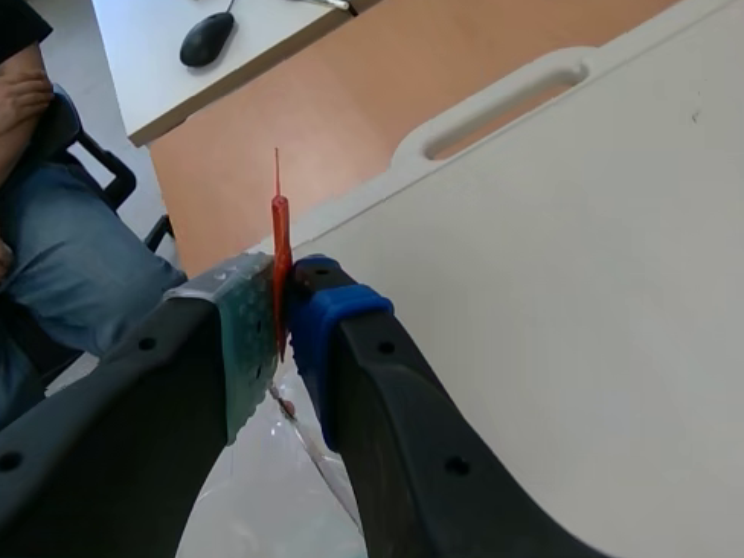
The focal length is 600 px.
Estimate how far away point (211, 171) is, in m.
0.73
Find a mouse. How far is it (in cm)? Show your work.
Position in the image: (203, 44)
Endpoints: (184, 63), (231, 16)
Size in the image = √((231 - 184)² + (63 - 16)²) = 66 px
True size ≈ 9.8 cm
Depth = focal length · true size / size in the image = 600 · 9.8 / 66 = 89.1 cm
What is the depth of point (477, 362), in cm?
27.6
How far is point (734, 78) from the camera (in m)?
0.30
